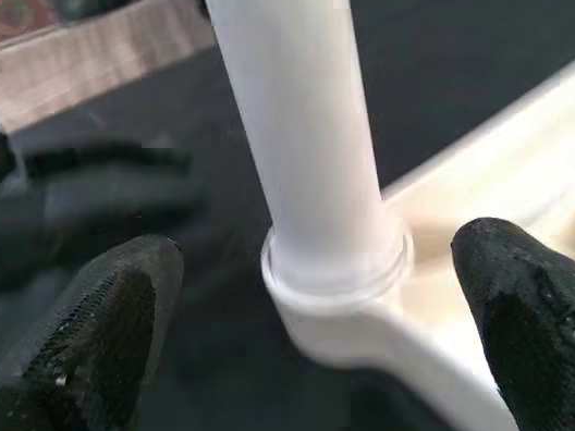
Camera-wise, pixel <572, 275> or the leg at <292, 82>, which is closer? Answer in JSON.
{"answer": "pixel <572, 275>"}
the camera and pixel <528, 312> less than 20 centimeters apart? Answer in JSON.
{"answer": true}
Identify the one closer to the camera: pixel <399, 341> or pixel <494, 340>. Answer in JSON.
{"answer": "pixel <494, 340>"}
Give me the direct distance from pixel <528, 312> to the leg at <292, 82>. In cm, please. Answer in JSON.
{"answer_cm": 8.5}
Find the distance between pixel <252, 29> and the camera. In cm, please. Answer in JSON.
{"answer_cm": 12.0}
the depth at pixel <86, 383>? In cm, please. Answer in JSON.
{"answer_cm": 6.4}
What's the range from the camera to pixel <154, 279>? In cm, please. Answer in JSON.
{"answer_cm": 8.6}
